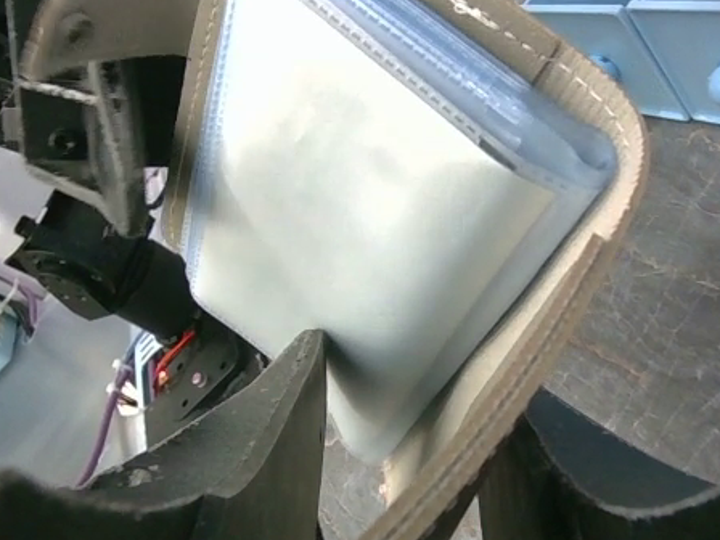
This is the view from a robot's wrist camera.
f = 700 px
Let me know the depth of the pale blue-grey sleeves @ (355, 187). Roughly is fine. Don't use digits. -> twelve centimetres
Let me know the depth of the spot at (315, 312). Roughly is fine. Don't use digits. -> fourteen centimetres
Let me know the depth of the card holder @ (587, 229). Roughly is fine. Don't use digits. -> nine centimetres
